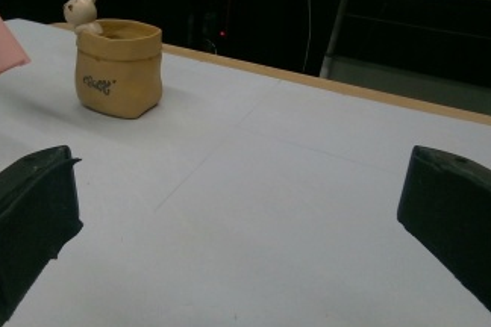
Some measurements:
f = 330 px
Prompt: For someone facing the lens head-on, which arm, right or left, would have to reach across their body to touch the small tan pouch-shaped holder at (117, 70)?
Response: left

Prompt: Which side should I shove the small tan pouch-shaped holder at (117, 70) from, right or left, so it slides out of the frame across the more distant side edge?
Response: left

